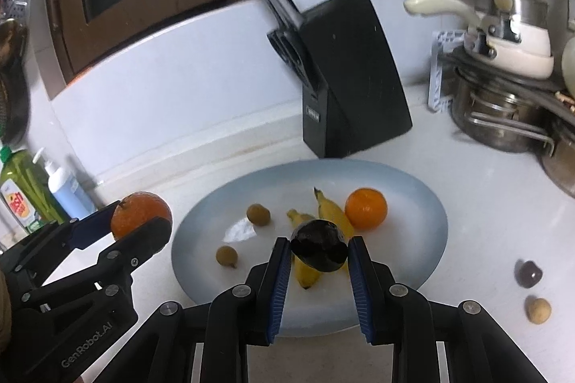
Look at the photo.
the dark purple fruit at 319,251 how wide
29 mm

I need to know which of the black knife block at 351,80 and the dark purple fruit at 319,251 is farther from the camera.
the black knife block

Estimate the real-world distance between the black knife block at 351,80 and the dark purple fruit at 319,251.
248 mm

